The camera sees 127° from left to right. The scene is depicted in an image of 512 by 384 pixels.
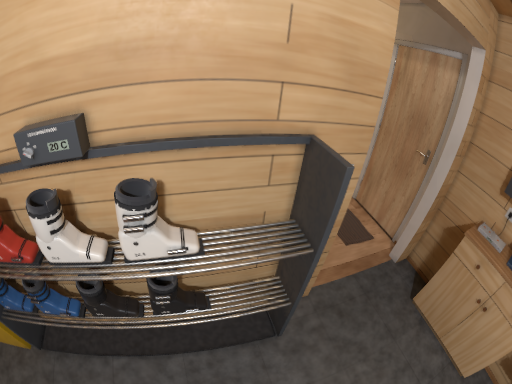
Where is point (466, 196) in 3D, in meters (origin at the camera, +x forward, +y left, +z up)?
(1.341, -1.740, -0.037)

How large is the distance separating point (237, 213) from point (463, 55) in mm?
2170

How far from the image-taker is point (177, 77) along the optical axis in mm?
592

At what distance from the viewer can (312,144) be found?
805 millimetres

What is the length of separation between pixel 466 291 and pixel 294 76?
1.760 metres

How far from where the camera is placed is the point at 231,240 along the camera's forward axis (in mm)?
872

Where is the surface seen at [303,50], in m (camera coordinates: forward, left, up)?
(0.642, -0.155, 0.461)

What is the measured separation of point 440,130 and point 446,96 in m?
0.319

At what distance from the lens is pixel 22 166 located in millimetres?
512

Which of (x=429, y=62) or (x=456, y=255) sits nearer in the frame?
(x=456, y=255)

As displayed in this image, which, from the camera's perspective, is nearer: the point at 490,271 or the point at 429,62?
the point at 490,271

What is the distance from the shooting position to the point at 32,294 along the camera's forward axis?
631mm

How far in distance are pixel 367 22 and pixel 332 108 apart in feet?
1.243

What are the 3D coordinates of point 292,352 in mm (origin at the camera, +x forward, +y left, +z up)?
(1266, -244, -1071)

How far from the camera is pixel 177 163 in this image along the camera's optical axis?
752 millimetres

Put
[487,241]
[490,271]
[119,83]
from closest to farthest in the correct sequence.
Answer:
[119,83] < [490,271] < [487,241]

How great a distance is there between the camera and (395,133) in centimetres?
208.7

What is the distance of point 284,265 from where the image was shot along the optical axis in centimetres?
116.6

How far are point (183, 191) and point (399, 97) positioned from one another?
2.306 m

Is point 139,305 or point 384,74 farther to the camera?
point 139,305

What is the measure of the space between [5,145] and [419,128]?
2848 mm

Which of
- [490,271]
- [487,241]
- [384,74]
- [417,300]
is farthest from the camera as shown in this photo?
[417,300]

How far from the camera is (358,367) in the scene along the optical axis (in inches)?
45.14
